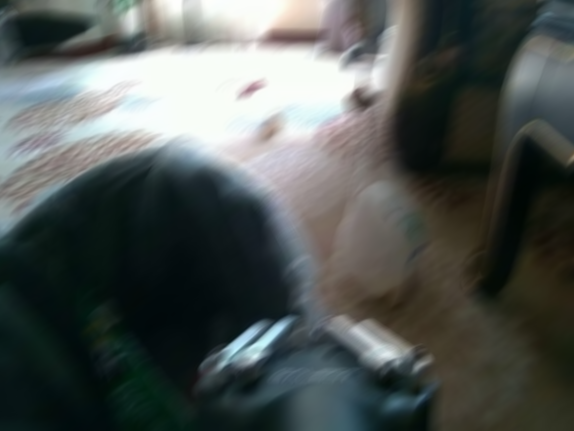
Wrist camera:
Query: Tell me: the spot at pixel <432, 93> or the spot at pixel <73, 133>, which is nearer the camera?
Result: The spot at pixel <432, 93> is nearer the lens.
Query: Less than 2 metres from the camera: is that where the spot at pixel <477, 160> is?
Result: yep
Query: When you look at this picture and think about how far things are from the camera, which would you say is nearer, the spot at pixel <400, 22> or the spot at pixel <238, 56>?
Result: The spot at pixel <400, 22> is closer to the camera.
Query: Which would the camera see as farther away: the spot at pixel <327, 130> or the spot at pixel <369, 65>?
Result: That's the spot at pixel <369, 65>.
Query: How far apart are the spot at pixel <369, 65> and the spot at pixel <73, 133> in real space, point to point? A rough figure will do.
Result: 2.1 metres
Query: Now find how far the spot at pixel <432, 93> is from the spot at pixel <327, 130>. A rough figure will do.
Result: Approximately 0.5 metres.
